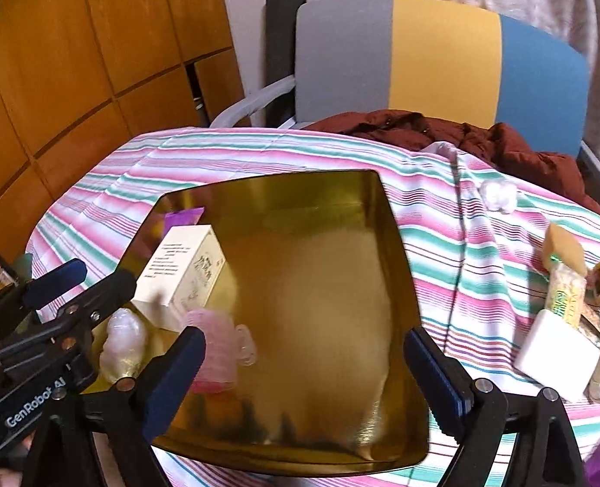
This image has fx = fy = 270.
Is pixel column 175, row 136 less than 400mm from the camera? no
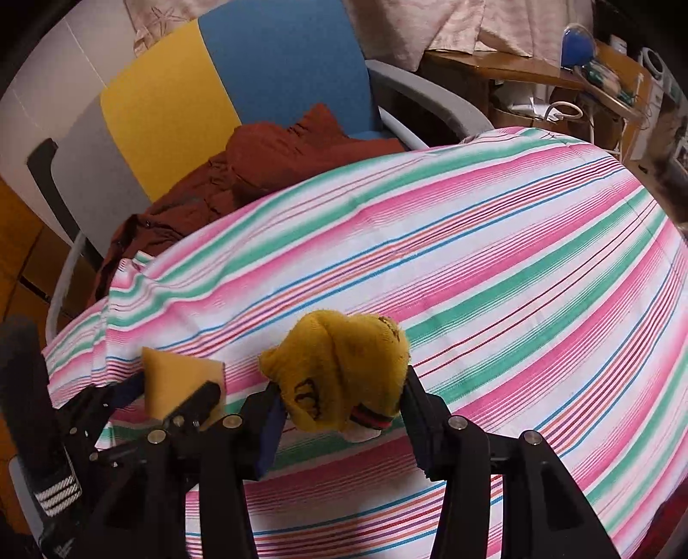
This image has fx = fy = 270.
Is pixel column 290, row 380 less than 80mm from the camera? no
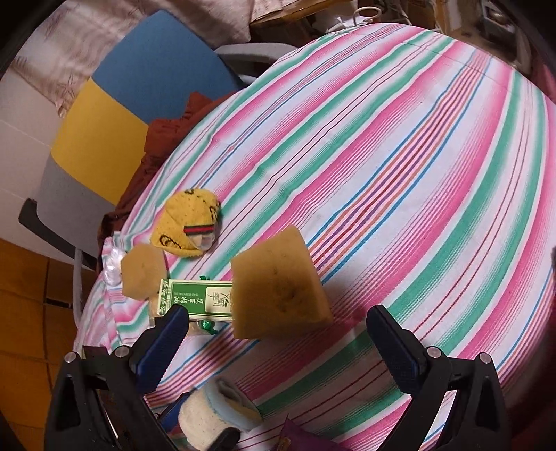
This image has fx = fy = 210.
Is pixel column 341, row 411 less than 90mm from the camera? no
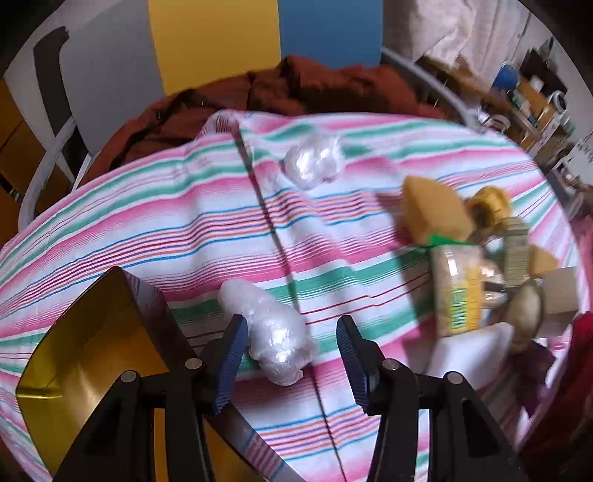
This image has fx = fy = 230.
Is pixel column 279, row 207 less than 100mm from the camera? no
